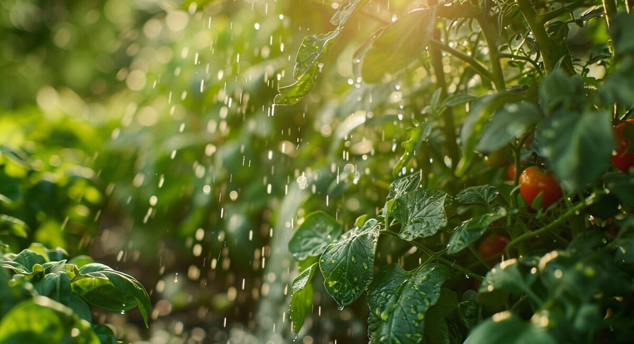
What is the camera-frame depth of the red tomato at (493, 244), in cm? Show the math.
Edges: (477, 251), (509, 240)
Physical size across the view ≈ 3.6 cm
Size in the image = √((509 - 477)² + (251 - 240)²) = 34 px
Focal length ≈ 490 px
Distance from the camera = focal length · physical size / size in the image = 490 · 3.6 / 34 = 51.9 cm
